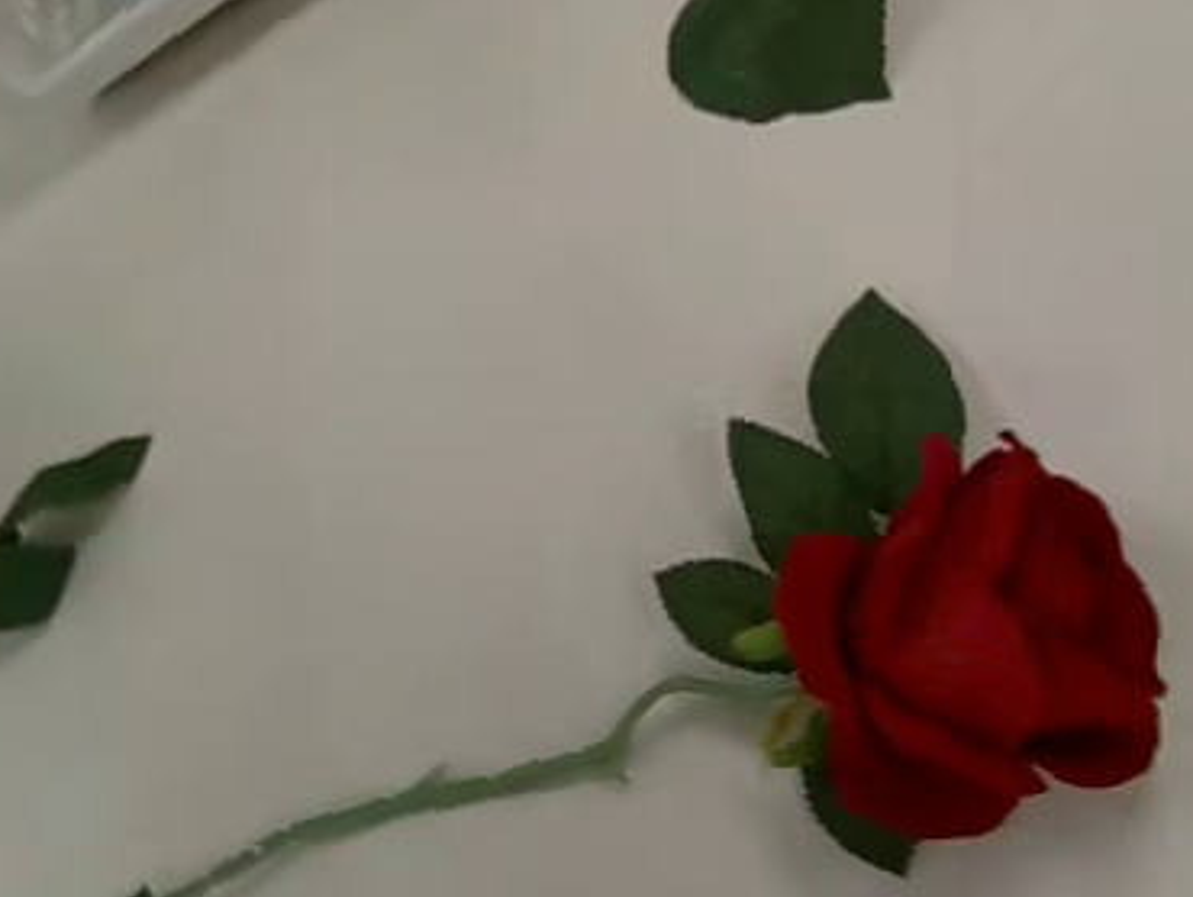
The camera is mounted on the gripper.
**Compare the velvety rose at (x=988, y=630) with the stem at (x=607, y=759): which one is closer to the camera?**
the velvety rose

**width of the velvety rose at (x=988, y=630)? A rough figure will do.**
82 mm

